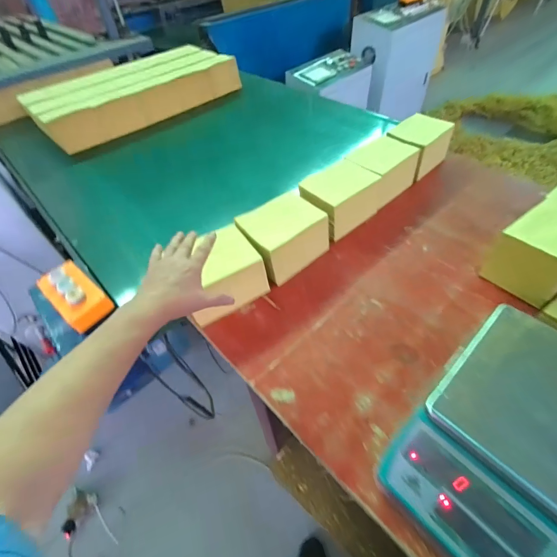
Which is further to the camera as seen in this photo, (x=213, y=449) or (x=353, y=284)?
(x=213, y=449)

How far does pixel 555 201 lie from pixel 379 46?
176.7 centimetres

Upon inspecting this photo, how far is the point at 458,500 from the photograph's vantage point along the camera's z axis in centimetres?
36.0

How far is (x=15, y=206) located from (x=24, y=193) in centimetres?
6.7

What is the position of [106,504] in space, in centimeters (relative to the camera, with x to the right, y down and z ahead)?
(-61.8, 81.1, 111.2)

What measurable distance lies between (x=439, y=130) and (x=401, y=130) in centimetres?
10.4

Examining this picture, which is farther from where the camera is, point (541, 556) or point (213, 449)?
point (213, 449)

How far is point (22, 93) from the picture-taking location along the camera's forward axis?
117.6 cm

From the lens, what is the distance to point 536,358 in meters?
0.409

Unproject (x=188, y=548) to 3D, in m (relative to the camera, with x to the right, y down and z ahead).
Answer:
(-0.314, 0.941, 1.076)

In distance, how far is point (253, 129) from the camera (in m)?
1.280

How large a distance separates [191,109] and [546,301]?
1.359m

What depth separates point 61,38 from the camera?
1.681m

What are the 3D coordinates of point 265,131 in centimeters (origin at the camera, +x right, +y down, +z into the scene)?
(-5.3, -59.3, 124.9)

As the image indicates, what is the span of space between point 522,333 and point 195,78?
137.4cm

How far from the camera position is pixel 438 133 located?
2.690 ft

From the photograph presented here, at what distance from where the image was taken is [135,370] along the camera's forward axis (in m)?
1.143

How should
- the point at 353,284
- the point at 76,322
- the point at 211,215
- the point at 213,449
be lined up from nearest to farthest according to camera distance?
the point at 76,322 < the point at 353,284 < the point at 211,215 < the point at 213,449

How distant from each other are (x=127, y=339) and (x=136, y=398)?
1108mm

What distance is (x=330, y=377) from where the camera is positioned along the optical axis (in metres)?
0.526

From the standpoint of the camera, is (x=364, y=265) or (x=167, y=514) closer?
(x=364, y=265)

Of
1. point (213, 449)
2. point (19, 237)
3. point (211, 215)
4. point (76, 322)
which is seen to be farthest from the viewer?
point (213, 449)

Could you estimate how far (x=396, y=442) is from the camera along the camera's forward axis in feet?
1.315
